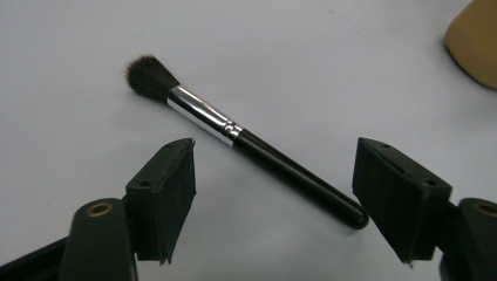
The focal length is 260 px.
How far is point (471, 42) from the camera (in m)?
0.159
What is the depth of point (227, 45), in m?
0.177
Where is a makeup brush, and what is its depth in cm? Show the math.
Location: (152, 81)
Endpoints: (130, 63), (359, 228)
Apparent size = sqrt((359 - 130)^2 + (228 - 63)^2) = 282 px
Physical size ≈ 14.9 cm
Distance from the camera = focal length * physical size / apparent size = 260 * 14.9 / 282 = 13.7 cm
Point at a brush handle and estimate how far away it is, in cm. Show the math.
Location: (307, 184)
Endpoints: (237, 138), (366, 223)
Apparent size = sqrt((366 - 237)^2 + (223 - 138)^2) = 154 px
Physical size ≈ 7.4 cm
Distance from the camera = focal length * physical size / apparent size = 260 * 7.4 / 154 = 12.5 cm
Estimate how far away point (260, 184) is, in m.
0.132
